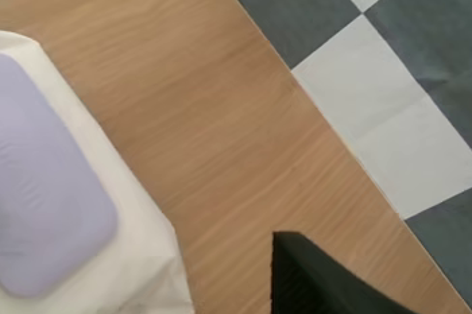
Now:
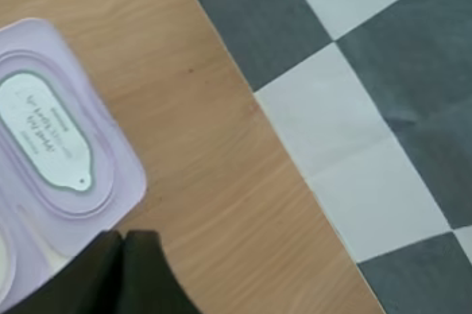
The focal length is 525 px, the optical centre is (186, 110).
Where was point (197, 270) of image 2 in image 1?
[256, 234]
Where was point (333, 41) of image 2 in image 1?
[362, 12]
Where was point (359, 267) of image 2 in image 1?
[406, 223]
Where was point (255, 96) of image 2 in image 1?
[292, 72]
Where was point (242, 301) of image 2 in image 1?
hidden
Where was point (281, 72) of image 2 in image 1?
[315, 47]
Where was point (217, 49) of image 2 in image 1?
[253, 32]
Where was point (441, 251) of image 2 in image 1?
out of view
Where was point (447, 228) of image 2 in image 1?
out of view
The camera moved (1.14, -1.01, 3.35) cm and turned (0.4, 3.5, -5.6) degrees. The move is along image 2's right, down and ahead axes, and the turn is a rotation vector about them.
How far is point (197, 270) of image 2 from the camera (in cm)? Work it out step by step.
Match in image 1: (256, 234)
Lens distortion: small
With the camera's turn undone = (256, 234) rotated by (-0.4, -3.5, 5.6) degrees = (211, 242)
Disparity in y = 242 - 270 = -28 px
Pixels from centre = 242 - 110 = 132 px
Depth = (focal length * move down - pixels from centre * move ahead) / disparity = (525 * (-1.01) - 132 * 3.35) / (-28) = (-530.25 - 442.2) / (-28) = -972.45 / (-28) = 34.7 cm
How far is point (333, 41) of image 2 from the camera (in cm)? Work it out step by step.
Match in image 1: (362, 12)
Lens distortion: small
With the camera's turn undone = (362, 12) rotated by (-0.4, -3.5, 5.6) degrees = (335, 33)
Disparity in y = 33 - 41 = -8 px, too small to triangulate
Depth: about 37.8 cm
